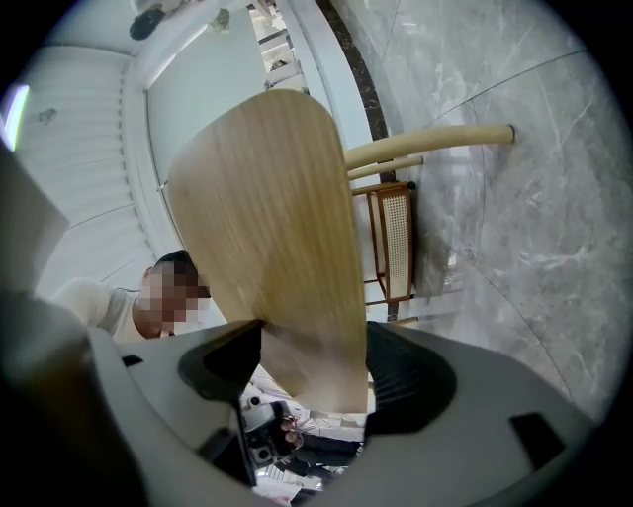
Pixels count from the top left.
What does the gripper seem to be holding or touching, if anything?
A light wooden panel, apparently part of some furniture.
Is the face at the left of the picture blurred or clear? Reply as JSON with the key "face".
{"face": "blurred"}
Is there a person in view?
Yes, on the left.
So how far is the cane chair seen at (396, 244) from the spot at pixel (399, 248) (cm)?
2.6
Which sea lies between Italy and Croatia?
The Adriatic Sea lies between Italy and Croatia.
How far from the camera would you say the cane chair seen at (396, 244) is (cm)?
64.3
